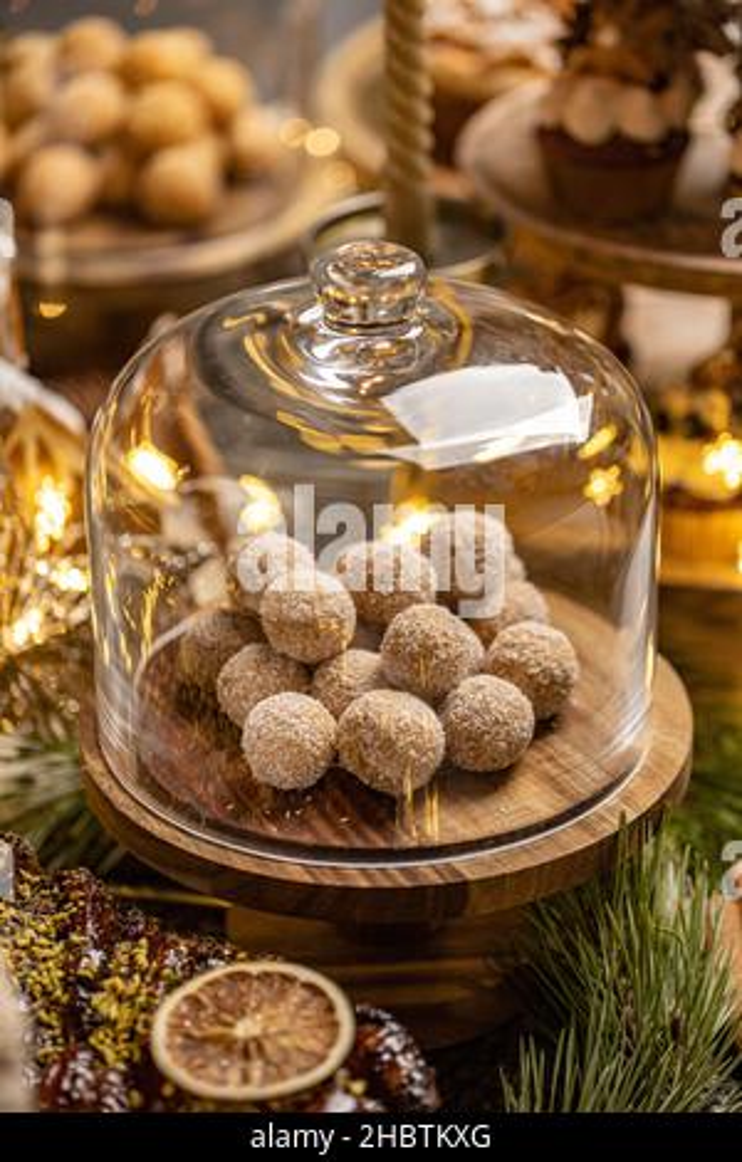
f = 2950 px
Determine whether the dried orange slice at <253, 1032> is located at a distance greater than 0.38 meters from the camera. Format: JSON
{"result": true}
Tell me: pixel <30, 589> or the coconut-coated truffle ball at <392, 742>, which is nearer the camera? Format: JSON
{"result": "coconut-coated truffle ball at <392, 742>"}
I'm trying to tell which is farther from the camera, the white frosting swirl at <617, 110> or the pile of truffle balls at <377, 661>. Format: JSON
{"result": "white frosting swirl"}
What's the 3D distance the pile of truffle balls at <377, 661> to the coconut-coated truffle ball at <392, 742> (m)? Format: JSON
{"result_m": 0.042}
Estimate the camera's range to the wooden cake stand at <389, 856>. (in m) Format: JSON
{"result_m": 0.876}
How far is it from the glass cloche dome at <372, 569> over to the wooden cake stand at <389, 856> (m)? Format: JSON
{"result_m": 0.104}
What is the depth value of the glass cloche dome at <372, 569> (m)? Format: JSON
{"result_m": 0.935}
